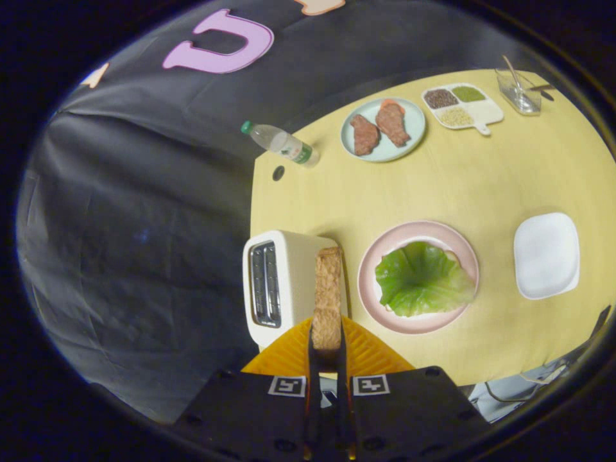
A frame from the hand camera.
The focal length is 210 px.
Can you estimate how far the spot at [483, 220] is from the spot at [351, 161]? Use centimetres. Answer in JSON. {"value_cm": 33.4}
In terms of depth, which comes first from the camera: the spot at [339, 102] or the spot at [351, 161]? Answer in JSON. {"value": "spot at [351, 161]"}
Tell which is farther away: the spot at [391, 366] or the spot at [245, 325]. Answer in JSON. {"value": "spot at [245, 325]"}
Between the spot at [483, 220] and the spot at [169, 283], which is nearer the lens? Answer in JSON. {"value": "spot at [483, 220]"}
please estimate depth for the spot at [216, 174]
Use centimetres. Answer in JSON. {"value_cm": 82.3}
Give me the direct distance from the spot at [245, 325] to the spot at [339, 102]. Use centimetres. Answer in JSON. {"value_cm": 112.3}
